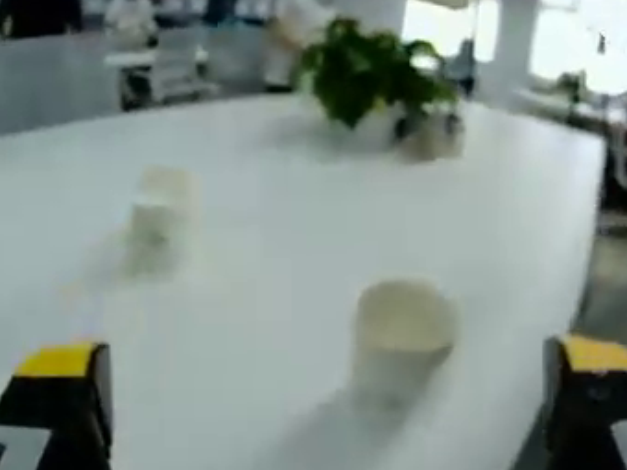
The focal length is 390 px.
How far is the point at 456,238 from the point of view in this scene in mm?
558

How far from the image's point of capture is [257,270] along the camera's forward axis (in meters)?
0.455

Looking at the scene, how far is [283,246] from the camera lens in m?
0.506

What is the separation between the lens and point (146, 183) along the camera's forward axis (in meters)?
0.457

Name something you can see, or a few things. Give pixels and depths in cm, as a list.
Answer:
- potted plant [375,76]: 78.7 cm

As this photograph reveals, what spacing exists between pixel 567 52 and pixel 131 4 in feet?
18.630

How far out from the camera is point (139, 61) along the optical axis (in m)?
2.548

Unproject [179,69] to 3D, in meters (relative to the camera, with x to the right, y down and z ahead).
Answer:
(-1.020, -1.225, 2.654)

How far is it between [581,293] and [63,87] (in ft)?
4.165

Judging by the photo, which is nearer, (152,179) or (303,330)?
(303,330)

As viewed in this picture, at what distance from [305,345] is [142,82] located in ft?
9.023

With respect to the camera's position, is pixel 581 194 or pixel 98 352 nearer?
pixel 98 352

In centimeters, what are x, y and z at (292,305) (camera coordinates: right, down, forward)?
(-2.2, 7.3, 40.4)

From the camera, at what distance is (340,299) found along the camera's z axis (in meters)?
0.420

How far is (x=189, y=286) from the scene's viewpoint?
0.411 metres

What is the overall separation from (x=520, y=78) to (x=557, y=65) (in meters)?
0.590

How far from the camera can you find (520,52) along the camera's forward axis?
4448 millimetres

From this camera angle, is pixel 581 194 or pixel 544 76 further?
pixel 544 76
